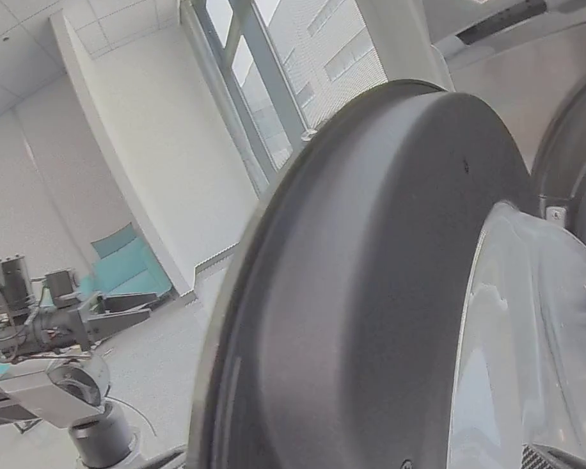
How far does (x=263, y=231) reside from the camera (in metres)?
0.105

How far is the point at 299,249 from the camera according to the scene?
0.105 meters

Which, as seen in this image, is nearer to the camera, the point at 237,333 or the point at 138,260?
the point at 237,333

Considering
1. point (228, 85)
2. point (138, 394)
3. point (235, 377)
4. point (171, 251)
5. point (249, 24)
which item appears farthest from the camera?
point (228, 85)

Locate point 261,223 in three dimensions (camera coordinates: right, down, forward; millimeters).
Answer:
(-10, -3, 106)

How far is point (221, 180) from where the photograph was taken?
12.846 ft

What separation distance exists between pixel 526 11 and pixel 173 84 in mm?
4064

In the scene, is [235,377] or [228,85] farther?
[228,85]

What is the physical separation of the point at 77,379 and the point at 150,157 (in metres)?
3.673

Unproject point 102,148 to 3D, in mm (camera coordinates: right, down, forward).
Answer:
(-1562, -715, 2611)

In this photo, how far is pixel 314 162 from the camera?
0.119 meters

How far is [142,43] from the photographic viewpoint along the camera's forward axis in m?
3.512

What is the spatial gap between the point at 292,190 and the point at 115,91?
4.205 meters

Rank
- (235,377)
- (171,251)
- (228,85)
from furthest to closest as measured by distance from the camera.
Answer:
1. (228,85)
2. (171,251)
3. (235,377)

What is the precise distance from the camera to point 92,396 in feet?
1.215

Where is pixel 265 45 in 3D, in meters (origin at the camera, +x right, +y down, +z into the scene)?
(-0.247, -1.423, 2.400)

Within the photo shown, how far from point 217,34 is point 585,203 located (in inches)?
157.48

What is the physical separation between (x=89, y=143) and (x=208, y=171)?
4.409 feet

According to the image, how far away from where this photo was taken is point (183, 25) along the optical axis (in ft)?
11.784

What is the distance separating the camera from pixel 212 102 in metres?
3.807

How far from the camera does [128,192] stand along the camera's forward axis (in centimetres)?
271.5

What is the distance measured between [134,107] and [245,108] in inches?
48.75
